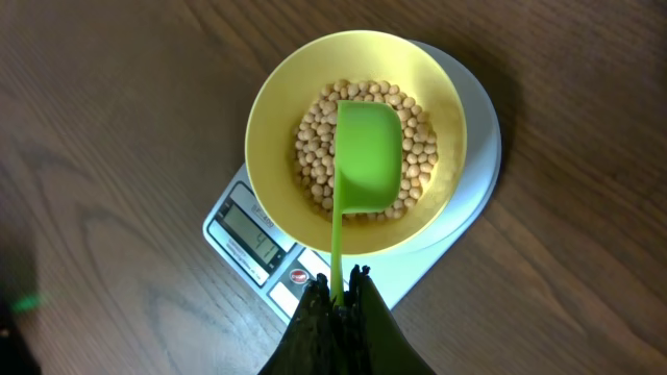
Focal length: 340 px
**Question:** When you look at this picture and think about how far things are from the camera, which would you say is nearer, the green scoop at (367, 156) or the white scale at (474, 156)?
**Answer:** the green scoop

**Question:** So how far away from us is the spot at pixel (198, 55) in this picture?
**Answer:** 302 millimeters

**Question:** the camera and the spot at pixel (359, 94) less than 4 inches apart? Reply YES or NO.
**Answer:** NO

